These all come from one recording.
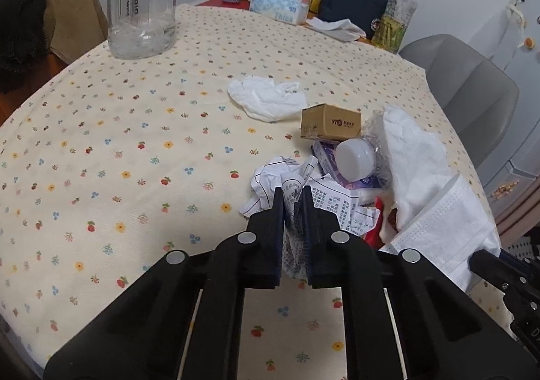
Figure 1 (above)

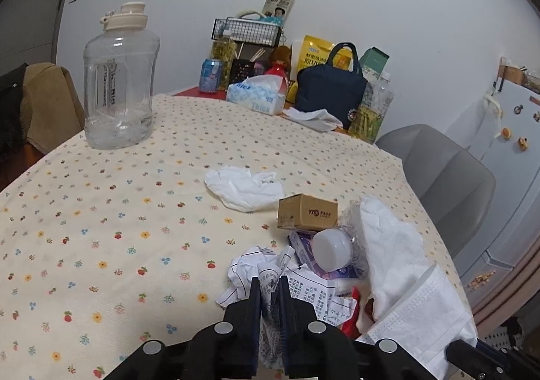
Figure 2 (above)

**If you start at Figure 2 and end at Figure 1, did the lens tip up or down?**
Down.

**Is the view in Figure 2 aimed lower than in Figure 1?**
No.

